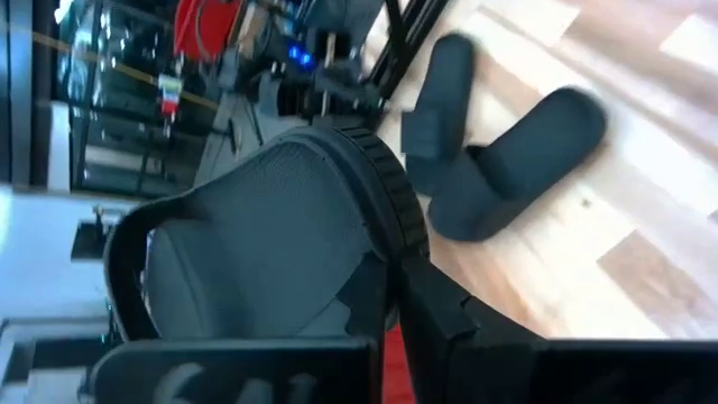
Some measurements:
which is deeper point 1,207 or point 434,364
Options: point 434,364 | point 1,207
Answer: point 1,207
Point 506,218 and point 448,76: how much farther off is the second one?
Options: 2.3 centimeters | 9.6 centimeters | 1.1 centimeters | 4.7 centimeters
Answer: 9.6 centimeters
What's the z-distance of point 424,297 from the camera?
Options: 10.9 centimeters | 16.0 centimeters | 7.4 centimeters | 23.4 centimeters
Answer: 7.4 centimeters
From this vantage point, how far off is point 294,216?
Options: 46.3 centimeters | 13.9 centimeters | 20.7 centimeters | 31.0 centimeters
Answer: 13.9 centimeters
Point 1,207 from point 506,218, distance?
Options: 996.1 centimeters | 458.0 centimeters
Answer: 458.0 centimeters
How much is the distance from point 424,297 to point 434,364?
Answer: 1.3 centimeters
Checking: how far is point 258,259 from my camera right now?
Options: 8.7 centimeters | 15.1 centimeters
Answer: 15.1 centimeters
Between point 258,259 and point 294,216, what's the distance?
Answer: 2.9 centimeters
